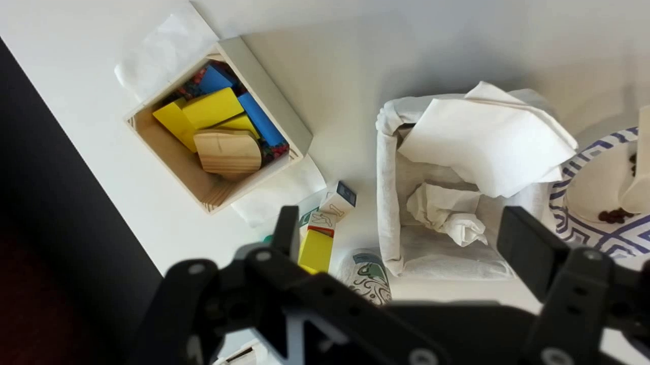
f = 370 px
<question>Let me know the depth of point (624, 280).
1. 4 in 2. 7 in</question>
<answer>1.</answer>
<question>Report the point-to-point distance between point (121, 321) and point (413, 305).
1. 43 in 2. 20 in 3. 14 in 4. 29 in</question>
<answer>1.</answer>
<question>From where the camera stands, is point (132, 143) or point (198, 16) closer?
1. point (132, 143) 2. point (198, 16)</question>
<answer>2.</answer>
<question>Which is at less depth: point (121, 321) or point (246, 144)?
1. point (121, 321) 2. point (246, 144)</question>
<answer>2.</answer>
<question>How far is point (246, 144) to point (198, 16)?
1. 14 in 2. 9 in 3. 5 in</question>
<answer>3.</answer>
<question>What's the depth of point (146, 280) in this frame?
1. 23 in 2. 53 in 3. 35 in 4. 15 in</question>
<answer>3.</answer>
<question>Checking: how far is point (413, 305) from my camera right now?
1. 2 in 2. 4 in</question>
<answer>2.</answer>
